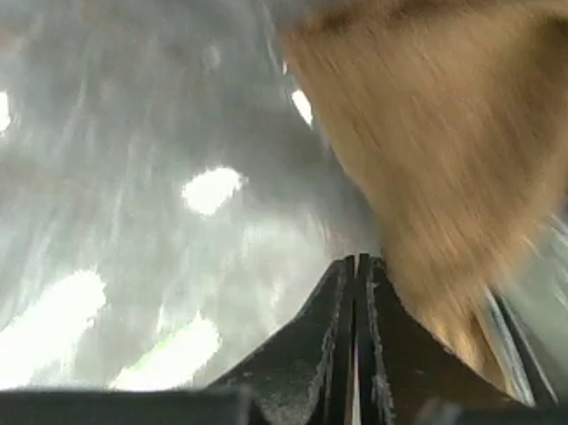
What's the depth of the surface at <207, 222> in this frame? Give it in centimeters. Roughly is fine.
15 cm
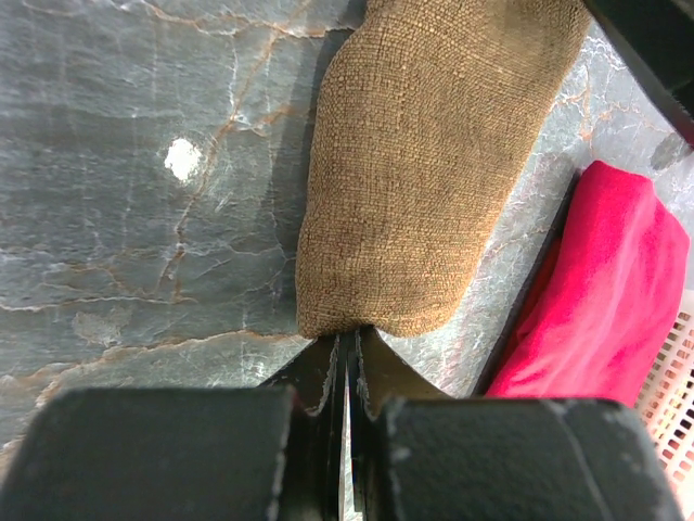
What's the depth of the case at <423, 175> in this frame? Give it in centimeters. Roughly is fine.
11 cm
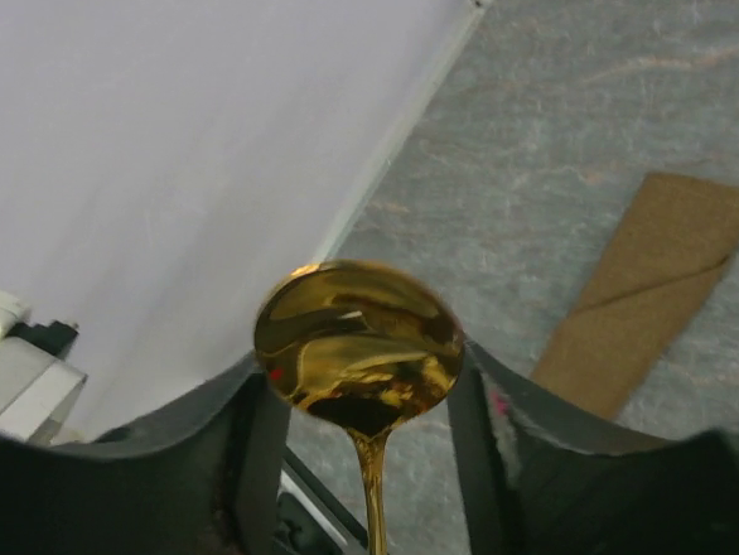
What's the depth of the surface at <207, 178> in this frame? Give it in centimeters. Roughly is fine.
59 cm
